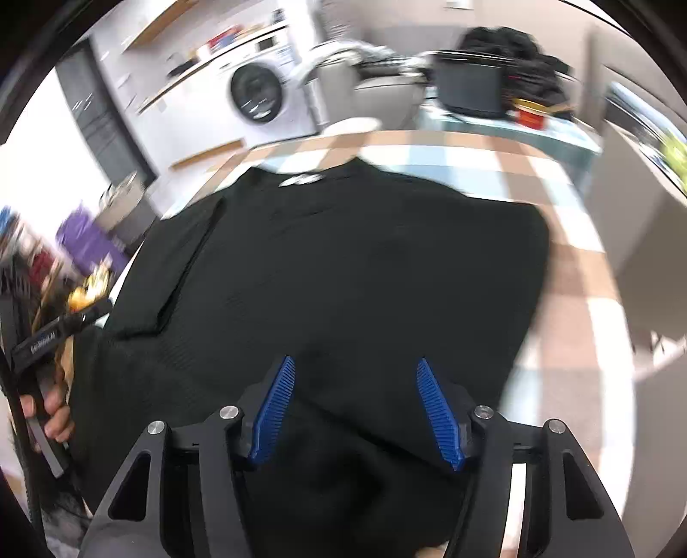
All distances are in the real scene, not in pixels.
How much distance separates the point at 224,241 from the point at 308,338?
194 millimetres

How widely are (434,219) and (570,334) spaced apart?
16.9 cm

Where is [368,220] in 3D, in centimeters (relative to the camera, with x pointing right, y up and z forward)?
(1.4, 8.0, 26.8)

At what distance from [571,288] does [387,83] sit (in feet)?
4.98

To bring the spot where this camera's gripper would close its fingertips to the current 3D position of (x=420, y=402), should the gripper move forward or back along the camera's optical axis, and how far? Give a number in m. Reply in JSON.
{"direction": "forward", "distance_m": 0.034}

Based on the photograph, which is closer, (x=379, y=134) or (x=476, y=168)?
(x=476, y=168)

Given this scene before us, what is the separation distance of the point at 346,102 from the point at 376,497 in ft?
5.58

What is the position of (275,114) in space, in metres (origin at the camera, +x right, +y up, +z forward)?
(-0.579, 1.319, 1.520)

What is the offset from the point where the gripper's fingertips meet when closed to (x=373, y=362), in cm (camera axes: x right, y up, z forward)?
(1.2, -1.1, 5.6)

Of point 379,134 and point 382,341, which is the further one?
point 379,134

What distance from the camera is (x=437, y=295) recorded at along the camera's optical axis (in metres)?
0.20

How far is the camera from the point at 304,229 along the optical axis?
291 mm

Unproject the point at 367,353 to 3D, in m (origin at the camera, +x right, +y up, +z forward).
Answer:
(0.009, -0.042, 0.190)

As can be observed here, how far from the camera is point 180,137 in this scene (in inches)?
76.45

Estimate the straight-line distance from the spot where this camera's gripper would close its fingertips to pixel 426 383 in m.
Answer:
0.04

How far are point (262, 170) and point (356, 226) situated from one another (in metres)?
0.24

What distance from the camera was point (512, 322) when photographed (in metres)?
0.17

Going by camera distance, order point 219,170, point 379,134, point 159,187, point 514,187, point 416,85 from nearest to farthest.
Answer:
point 514,187
point 379,134
point 219,170
point 416,85
point 159,187

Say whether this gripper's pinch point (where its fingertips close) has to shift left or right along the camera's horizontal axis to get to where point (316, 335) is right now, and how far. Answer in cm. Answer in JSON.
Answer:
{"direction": "left", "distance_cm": 3.2}

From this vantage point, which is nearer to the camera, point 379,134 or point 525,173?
point 525,173

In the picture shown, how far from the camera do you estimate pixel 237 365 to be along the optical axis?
0.683 ft

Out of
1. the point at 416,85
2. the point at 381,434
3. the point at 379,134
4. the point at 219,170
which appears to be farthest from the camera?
the point at 416,85

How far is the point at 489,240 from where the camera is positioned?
0.21 m

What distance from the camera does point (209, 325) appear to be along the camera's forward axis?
0.788 feet

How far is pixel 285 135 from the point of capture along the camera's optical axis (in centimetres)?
174.8

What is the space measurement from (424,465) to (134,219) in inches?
67.85

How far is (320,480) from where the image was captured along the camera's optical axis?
14.1cm
